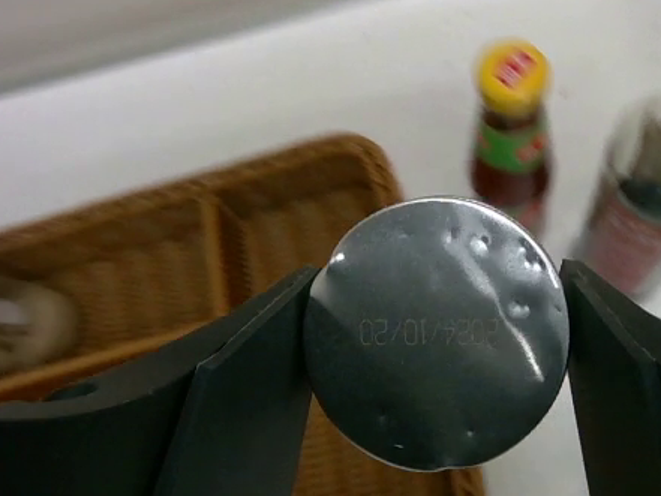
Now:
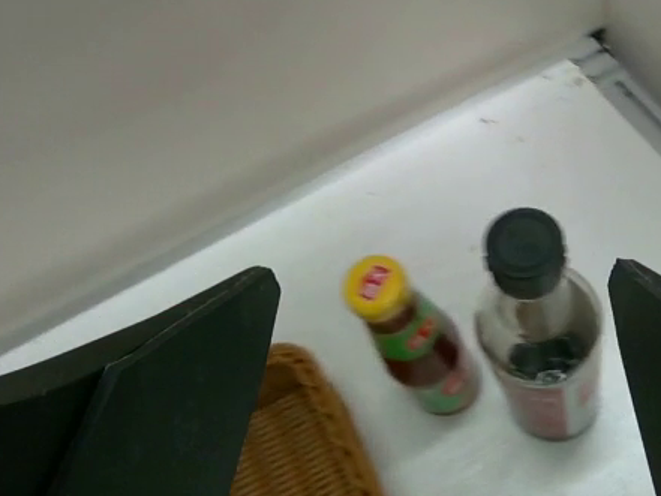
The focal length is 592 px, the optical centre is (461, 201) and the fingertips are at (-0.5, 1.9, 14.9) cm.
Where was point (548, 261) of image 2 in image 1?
out of view
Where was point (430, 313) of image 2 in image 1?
[544, 128]
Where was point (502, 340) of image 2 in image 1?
[625, 163]
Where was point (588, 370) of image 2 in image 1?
out of view
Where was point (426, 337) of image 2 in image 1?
[537, 150]
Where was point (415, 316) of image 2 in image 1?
[535, 125]
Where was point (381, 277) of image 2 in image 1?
[524, 68]
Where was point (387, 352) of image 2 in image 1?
[487, 156]
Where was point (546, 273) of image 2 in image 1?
out of view
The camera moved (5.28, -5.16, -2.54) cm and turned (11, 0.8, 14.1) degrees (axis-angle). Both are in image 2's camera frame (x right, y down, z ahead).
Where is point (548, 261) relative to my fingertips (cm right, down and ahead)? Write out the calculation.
In image 1: out of view, so can't triangulate
Estimated depth ≈ 21.8 cm
Right of the camera = (x - centre x) · depth / focal length = (548 - 461) · 21.8 / 592 = 3.2 cm
Down from the camera = (y - centre y) · depth / focal length = (261 - 201) · 21.8 / 592 = 2.2 cm
Offset = (right, down, depth) - fingertips = (3.2, 2.2, 21.8) - (-0.5, 1.9, 14.9) = (3.7, 0.3, 6.9) cm
Would closing now pinch that exact spot? no
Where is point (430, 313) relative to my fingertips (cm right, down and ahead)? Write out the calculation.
In image 1: (544, 128)
Lens distortion: small
Without the rotation = (544, 128) rotated by (-11, -0.8, -14.1) degrees = (529, 224)
Parallax in x = 529 - 430 = 99 px
Pixels from centre = 529 - 461 = 68 px
Depth = (focal length · move right - pixels from centre · move ahead) / parallax = (592 · 5.28 - 68 · (-2.54)) / 99 = (3125.76 - (-172.72)) / 99 = 3298.48 / 99 = 33.3 cm
Right of the camera = (x - centre x) · depth / focal length = (430 - 461) · 33.3 / 592 = -1.7 cm
Down from the camera = (y - centre y) · depth / focal length = (313 - 201) · 33.3 / 592 = 6.3 cm
Offset = (right, down, depth) - fingertips = (-1.7, 6.3, 33.3) - (-0.5, 1.9, 14.9) = (-1.2, 4.4, 18.4) cm
Would closing now pinch that exact spot? no
